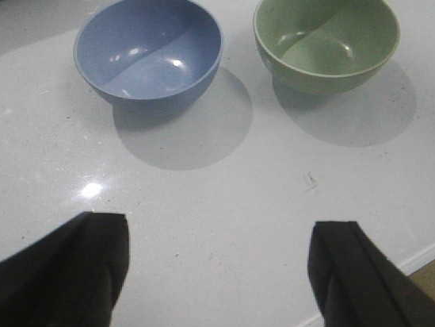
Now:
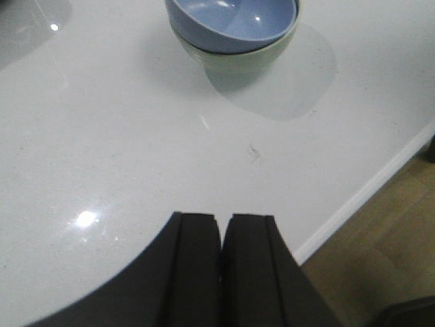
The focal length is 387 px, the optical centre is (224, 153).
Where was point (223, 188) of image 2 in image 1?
[269, 212]
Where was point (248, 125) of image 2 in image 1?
[309, 150]
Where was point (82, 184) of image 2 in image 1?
[119, 169]
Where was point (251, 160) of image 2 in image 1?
[305, 190]
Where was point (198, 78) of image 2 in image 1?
[264, 87]
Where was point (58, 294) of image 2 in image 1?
hidden
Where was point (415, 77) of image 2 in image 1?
out of view
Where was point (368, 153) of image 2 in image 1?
out of view
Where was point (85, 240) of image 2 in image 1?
hidden
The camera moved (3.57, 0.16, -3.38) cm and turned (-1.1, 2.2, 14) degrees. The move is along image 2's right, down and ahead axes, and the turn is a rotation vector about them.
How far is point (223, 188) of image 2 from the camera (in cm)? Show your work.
In image 1: (269, 212)
Lens distortion: small
Corrected for the turn = (269, 212) rotated by (1.1, -2.2, -14) degrees = (266, 194)
Disparity in x = 266 - 223 = 43 px
Pixels from centre = 266 - 224 = 42 px
Depth = (focal length * move right - pixels from centre * move ahead) / disparity = (387 * 3.57 - 42 * (-3.38)) / 43 = (1381.59 - (-141.96)) / 43 = 1523.55 / 43 = 35.4 cm
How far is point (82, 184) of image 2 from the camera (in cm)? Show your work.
In image 1: (119, 169)
Lens distortion: small
Corrected for the turn = (119, 169) rotated by (1.1, -2.2, -14) degrees = (109, 189)
Disparity in x = 109 - 82 = 27 px
Pixels from centre = 109 - 224 = -115 px
Depth = (focal length * move right - pixels from centre * move ahead) / disparity = (387 * 3.57 - (-115) * (-3.38)) / 27 = (1381.59 - 388.7) / 27 = 992.89 / 27 = 36.8 cm
